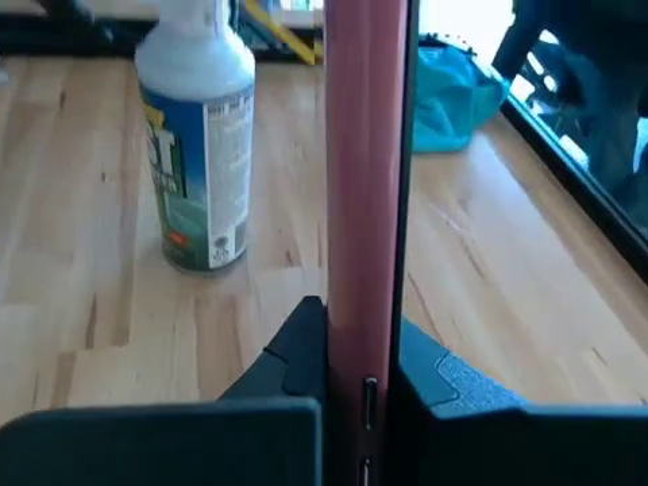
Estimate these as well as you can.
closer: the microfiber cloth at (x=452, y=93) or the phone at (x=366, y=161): the phone
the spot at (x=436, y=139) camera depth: 19.4 inches
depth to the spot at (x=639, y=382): 13.3 inches
